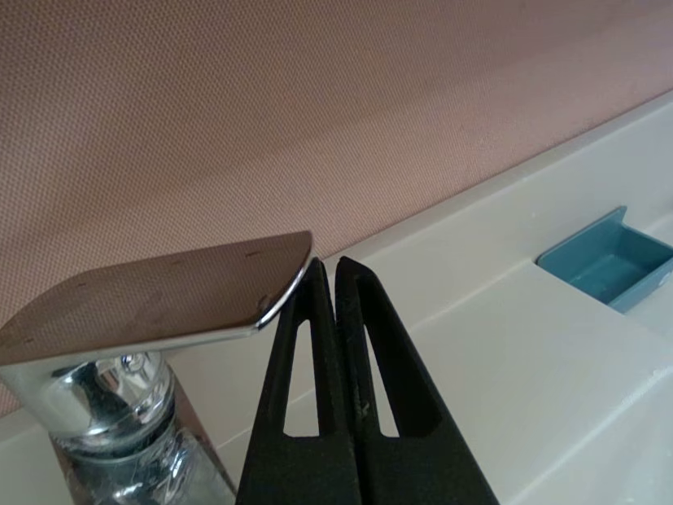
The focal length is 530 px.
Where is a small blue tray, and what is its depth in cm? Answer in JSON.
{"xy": [609, 259], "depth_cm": 44.7}
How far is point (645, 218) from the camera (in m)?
0.474
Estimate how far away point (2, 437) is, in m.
0.251
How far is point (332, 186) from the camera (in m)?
0.293
